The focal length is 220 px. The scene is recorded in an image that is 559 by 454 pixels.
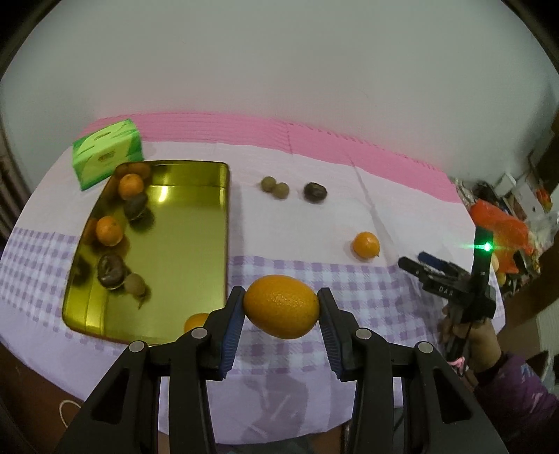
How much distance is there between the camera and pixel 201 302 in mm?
212

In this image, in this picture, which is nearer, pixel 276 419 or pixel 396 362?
pixel 396 362

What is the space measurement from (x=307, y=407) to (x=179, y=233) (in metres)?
0.253

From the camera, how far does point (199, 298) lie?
215mm

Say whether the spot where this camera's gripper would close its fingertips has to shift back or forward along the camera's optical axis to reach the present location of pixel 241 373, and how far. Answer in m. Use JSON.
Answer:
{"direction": "forward", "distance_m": 0.049}

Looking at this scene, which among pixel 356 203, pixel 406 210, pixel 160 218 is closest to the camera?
pixel 160 218

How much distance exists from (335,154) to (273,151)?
0.153m

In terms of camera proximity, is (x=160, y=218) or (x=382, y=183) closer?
(x=160, y=218)

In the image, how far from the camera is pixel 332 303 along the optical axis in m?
0.099

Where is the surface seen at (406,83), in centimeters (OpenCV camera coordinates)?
(33.2, -40.2, 38.3)

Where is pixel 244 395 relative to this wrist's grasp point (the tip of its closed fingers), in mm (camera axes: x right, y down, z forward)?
(-35, 121, 35)

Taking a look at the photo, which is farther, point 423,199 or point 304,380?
point 423,199

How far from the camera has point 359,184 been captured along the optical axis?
1.344 ft

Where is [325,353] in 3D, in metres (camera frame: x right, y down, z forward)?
(0.050, 0.130, 0.209)

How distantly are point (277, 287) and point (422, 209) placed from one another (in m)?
0.483

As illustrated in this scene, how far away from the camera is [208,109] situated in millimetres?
448

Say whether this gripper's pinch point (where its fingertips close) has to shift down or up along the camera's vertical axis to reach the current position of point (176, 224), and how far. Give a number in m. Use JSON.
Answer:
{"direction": "up", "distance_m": 0.050}

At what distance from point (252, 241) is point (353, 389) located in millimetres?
221

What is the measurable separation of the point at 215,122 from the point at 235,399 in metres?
0.511

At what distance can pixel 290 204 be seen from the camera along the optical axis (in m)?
0.328

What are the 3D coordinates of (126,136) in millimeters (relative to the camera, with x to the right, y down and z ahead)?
(-253, -165, 258)

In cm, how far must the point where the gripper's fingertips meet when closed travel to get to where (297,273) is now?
13.3

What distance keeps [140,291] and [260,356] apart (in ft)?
0.469

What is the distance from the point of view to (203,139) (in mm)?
384

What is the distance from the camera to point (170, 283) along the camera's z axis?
8.43 inches

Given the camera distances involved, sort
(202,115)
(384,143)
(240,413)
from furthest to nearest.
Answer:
1. (384,143)
2. (202,115)
3. (240,413)

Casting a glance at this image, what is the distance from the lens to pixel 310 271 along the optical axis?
267 mm
